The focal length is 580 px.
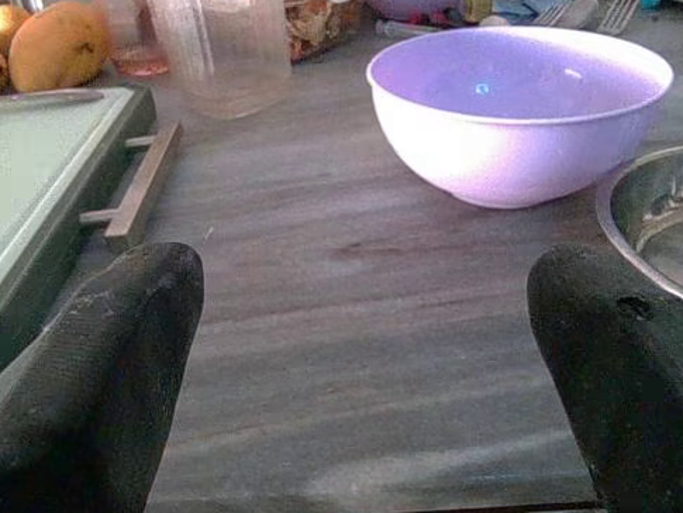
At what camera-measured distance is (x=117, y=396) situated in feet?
0.21

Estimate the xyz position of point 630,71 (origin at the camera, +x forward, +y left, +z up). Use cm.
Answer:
(27.2, -14.0, 9.0)

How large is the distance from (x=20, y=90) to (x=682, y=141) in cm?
45.4

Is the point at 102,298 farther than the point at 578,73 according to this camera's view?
No

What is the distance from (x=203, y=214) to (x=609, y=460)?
0.798 ft

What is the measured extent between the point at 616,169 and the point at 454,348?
0.11m

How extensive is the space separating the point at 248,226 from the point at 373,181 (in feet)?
0.24

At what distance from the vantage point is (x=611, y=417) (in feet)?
0.24

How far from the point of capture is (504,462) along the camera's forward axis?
0.549ft

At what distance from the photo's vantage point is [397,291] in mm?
231

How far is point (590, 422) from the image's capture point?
8.0 cm

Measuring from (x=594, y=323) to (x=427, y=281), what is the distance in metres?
0.16

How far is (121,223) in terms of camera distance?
25.7 cm

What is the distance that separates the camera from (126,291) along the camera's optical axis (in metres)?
0.07

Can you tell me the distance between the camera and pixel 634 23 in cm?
52.7

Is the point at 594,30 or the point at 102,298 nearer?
the point at 102,298

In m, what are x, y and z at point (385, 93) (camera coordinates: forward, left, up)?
(0.244, -0.019, 0.071)

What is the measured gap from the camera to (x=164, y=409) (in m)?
0.08

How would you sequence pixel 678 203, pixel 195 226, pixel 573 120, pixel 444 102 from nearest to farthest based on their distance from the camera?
pixel 573 120 → pixel 678 203 → pixel 195 226 → pixel 444 102

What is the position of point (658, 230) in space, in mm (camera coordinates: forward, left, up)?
(239, -134, 11)

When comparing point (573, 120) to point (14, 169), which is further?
point (14, 169)

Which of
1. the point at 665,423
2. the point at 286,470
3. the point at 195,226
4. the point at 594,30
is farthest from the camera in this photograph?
the point at 594,30

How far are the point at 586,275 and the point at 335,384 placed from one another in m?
0.12
